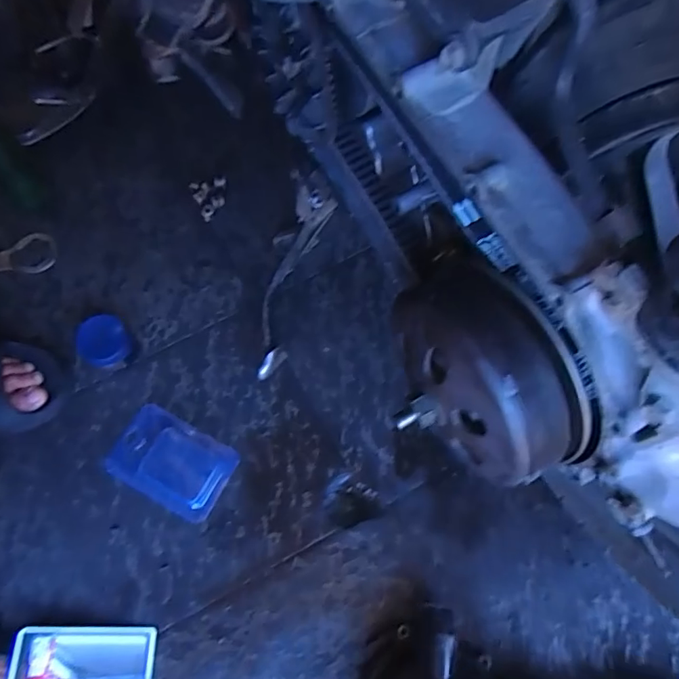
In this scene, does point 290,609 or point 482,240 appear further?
point 290,609

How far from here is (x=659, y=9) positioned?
0.731 ft

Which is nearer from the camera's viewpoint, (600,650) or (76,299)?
(600,650)

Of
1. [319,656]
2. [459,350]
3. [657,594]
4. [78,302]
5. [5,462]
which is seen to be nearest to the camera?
[459,350]

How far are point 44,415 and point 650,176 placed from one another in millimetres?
618

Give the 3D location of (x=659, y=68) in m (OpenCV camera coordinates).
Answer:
(0.142, -0.119, 0.242)

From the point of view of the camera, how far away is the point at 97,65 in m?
0.727

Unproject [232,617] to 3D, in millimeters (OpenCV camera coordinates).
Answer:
(-113, 293, 491)

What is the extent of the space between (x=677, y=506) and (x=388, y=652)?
307mm

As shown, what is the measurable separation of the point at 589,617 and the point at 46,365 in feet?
2.198

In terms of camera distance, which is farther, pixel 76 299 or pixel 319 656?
pixel 76 299

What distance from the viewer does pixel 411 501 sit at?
551 mm

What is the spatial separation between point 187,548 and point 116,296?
0.328m

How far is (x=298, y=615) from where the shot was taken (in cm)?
49.5

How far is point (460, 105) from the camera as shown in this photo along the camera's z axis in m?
0.278

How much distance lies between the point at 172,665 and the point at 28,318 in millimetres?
447

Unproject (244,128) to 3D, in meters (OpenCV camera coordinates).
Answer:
(-0.143, -0.307, 0.764)

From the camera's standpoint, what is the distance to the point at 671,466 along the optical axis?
0.269 meters

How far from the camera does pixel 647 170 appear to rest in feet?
1.003

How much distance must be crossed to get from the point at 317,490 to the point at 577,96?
0.426 meters

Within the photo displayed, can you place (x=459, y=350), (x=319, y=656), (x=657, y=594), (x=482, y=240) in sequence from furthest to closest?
1. (x=319, y=656)
2. (x=657, y=594)
3. (x=482, y=240)
4. (x=459, y=350)

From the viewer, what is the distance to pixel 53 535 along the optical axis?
52.1cm

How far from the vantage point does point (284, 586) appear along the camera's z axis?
50.7 cm
